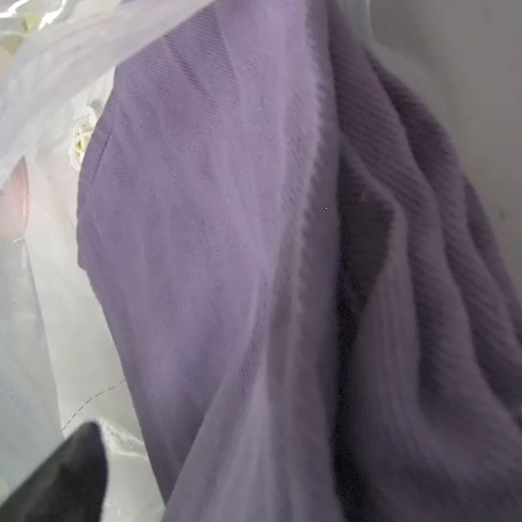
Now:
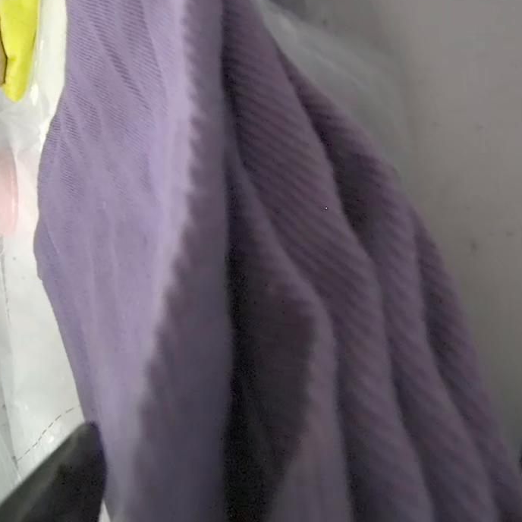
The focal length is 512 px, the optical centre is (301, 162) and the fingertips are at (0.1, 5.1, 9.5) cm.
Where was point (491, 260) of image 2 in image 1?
[516, 225]
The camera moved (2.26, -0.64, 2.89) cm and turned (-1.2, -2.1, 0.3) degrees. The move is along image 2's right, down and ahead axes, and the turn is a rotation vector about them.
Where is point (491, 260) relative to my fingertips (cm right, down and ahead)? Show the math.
In image 1: (516, 225)
Lens distortion: small
With the camera's turn undone = (516, 225) rotated by (1.2, 2.1, -0.3) degrees = (538, 214)
Disparity in x = 538 - 491 = 47 px
Pixels from centre = 538 - 301 = 237 px
Depth = (focal length · move right - pixels from centre · move ahead) / disparity = (512 · 2.26 - 237 · 2.89) / 47 = (1157.12 - 684.93) / 47 = 472.19 / 47 = 10.0 cm
Right of the camera = (x - centre x) · depth / focal length = (491 - 301) · 10.0 / 512 = 3.7 cm
Down from the camera = (y - centre y) · depth / focal length = (260 - 162) · 10.0 / 512 = 1.9 cm
From the fingertips = (right, down, depth) - fingertips = (3.7, 1.9, 10.0) - (0.1, 5.1, 9.5) = (3.6, -3.2, 0.5) cm
Would closing now pinch that exact spot? no
